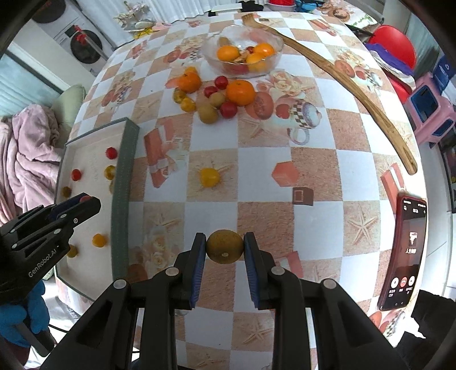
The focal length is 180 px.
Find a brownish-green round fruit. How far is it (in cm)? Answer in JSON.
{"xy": [224, 247], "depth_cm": 10.9}
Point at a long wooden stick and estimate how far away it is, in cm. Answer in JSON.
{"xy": [348, 83], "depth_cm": 18.5}
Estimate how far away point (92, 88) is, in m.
0.327
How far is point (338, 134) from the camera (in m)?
0.188
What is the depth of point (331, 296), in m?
0.053
